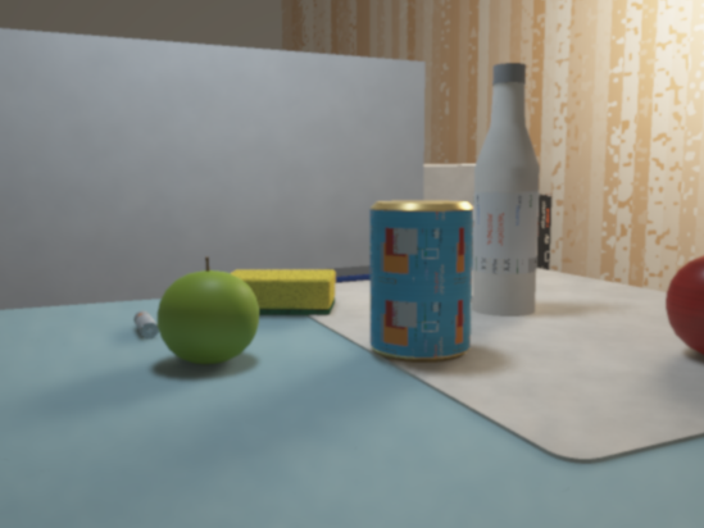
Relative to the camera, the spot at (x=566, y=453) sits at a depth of 29.3 centimeters.
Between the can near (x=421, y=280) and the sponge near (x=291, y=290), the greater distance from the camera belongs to the sponge.
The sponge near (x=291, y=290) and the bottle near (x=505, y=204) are 21.2 centimeters apart.
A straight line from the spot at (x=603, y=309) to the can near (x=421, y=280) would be 27.7 centimeters long.
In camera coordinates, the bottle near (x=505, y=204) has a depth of 57.5 centimeters.
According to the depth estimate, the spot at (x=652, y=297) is 67.7 centimeters from the camera.
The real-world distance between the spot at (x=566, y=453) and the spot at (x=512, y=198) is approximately 31.9 centimeters.
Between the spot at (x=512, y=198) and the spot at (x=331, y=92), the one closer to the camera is the spot at (x=512, y=198).
